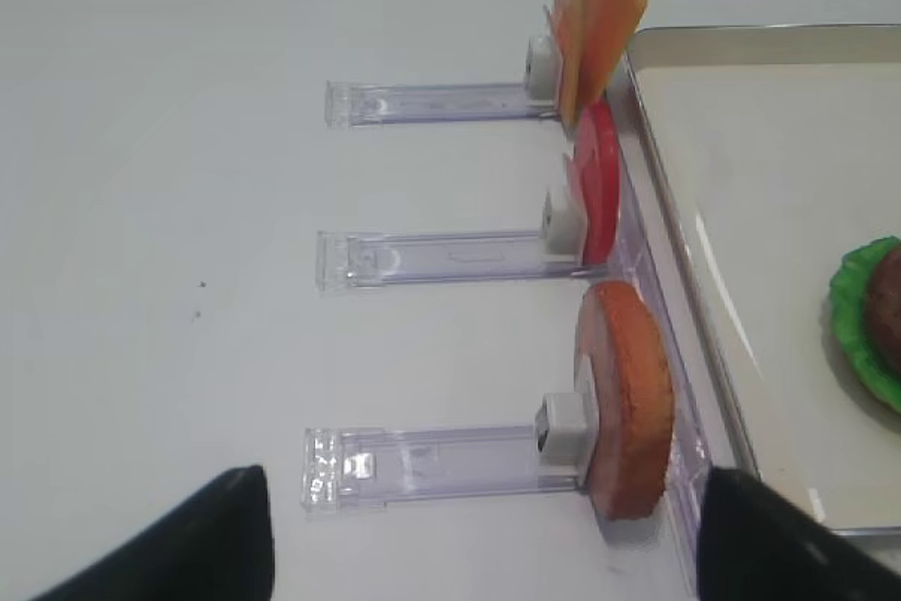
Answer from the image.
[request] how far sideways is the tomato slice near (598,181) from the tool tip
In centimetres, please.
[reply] 6.0 centimetres right
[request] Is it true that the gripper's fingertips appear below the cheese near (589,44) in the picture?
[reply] yes
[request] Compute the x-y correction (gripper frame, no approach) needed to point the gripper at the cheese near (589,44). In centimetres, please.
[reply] 6.8 centimetres right, 6.7 centimetres up
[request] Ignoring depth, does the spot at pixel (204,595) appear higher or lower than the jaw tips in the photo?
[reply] lower
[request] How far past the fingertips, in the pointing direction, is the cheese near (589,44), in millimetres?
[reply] 363 millimetres
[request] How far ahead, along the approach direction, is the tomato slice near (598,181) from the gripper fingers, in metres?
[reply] 0.259 metres
